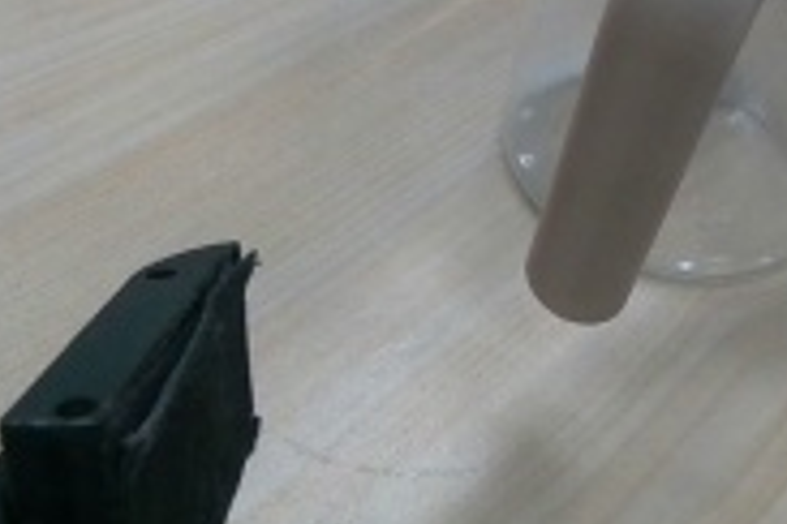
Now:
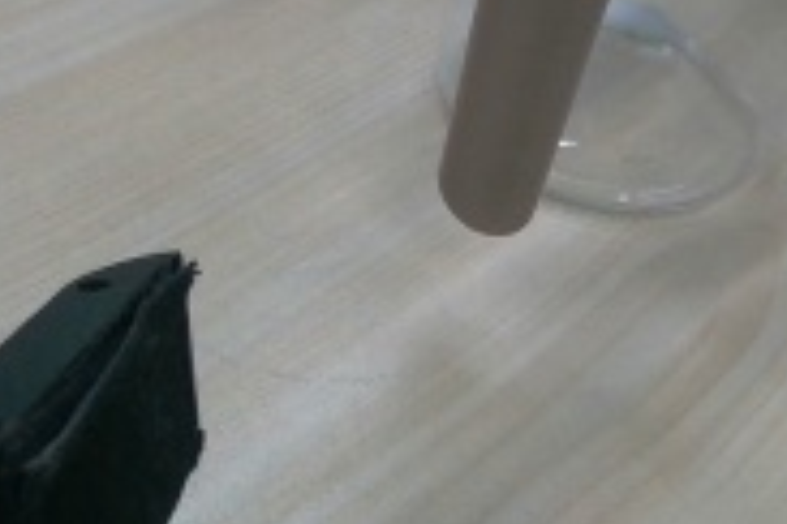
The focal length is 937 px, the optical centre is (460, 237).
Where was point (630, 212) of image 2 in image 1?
[705, 281]
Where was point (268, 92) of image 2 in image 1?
[334, 165]
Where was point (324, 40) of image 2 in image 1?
[385, 108]
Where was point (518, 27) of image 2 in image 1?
[620, 130]
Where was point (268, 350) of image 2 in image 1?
[356, 442]
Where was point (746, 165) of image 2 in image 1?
out of view
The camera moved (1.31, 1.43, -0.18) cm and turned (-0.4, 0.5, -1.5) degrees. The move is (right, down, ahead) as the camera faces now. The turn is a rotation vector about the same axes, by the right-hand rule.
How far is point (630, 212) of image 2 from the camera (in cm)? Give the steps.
Match in image 1: (705, 281)
Lens distortion: small
With the camera's turn undone = (705, 281) rotated by (0.4, -0.5, 1.5) degrees = (695, 281)
Parallax in y = 281 - 212 = 69 px
Pixels from centre = 281 - 237 = 44 px
Depth = (focal length * move down - pixels from centre * move ahead) / parallax = (937 * 1.43 - 44 * (-0.18)) / 69 = (1339.91 - (-7.92)) / 69 = 1347.83 / 69 = 19.5 cm
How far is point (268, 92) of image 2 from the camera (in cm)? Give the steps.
Match in image 1: (334, 165)
Lens distortion: small
With the camera's turn undone = (334, 165) rotated by (0.4, -0.5, 1.5) degrees = (328, 155)
Parallax in y = 155 - 92 = 63 px
Pixels from centre = 155 - 237 = -82 px
Depth = (focal length * move down - pixels from centre * move ahead) / parallax = (937 * 1.43 - (-82) * (-0.18)) / 63 = (1339.91 - 14.76) / 63 = 1325.15 / 63 = 21.0 cm
